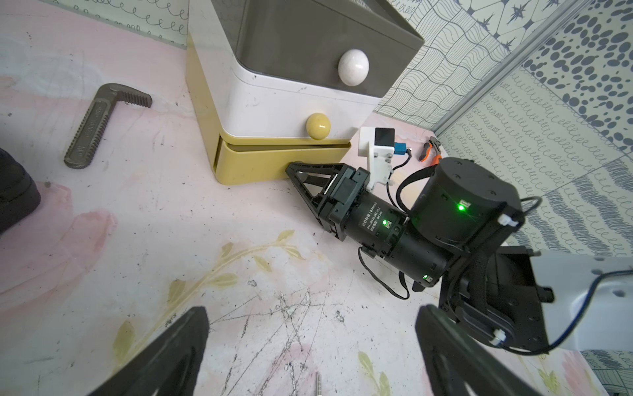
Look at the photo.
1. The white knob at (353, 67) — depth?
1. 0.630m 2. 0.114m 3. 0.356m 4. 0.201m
4
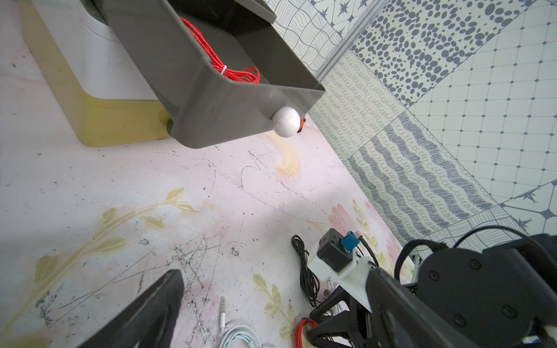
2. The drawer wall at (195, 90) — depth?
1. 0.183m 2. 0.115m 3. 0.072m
2
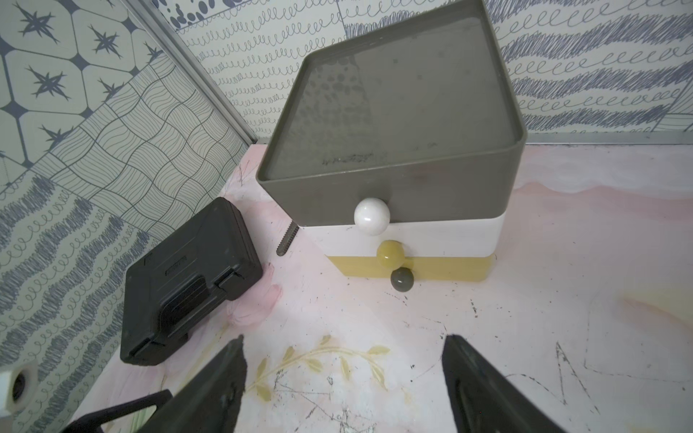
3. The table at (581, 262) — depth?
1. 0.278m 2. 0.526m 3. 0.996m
1
